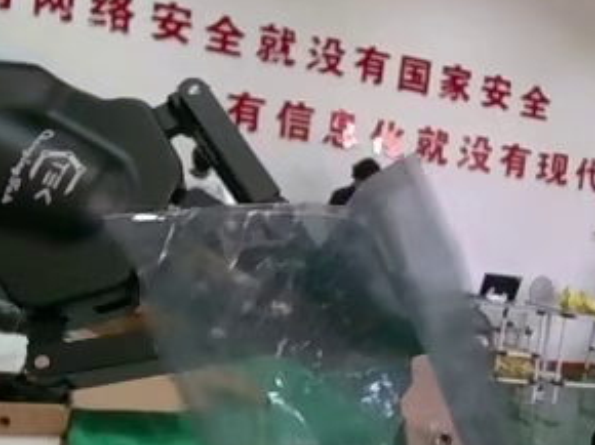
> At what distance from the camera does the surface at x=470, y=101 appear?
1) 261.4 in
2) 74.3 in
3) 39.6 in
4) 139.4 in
1) 261.4 in
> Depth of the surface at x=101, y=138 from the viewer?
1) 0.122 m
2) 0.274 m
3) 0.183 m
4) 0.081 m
2) 0.274 m
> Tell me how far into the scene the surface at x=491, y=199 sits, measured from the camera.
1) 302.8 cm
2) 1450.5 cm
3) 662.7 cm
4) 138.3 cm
3) 662.7 cm
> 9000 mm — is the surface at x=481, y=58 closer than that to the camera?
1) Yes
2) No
1) Yes
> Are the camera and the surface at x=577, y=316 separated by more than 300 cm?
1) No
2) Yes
2) Yes
